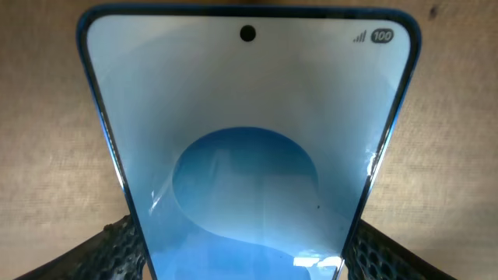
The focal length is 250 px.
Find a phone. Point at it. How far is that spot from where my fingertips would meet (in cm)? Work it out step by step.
Where the fingertips would meet: pixel (246, 229), depth ≈ 9.5 cm
Phone: pixel (247, 93), depth ≈ 6.2 cm
Forward = object depth − fingertip depth = 6.2 − 9.5 = -3.3 cm
Right of the fingertips ≈ 0.1 cm
Down from the fingertips ≈ -4.5 cm
Distance = √(forward² + right² + down²) = √((-3.3)² + 0.1² + (-4.5)²) = 5.6 cm
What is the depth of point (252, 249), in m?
0.087
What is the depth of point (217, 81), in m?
0.061
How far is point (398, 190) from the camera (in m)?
0.136
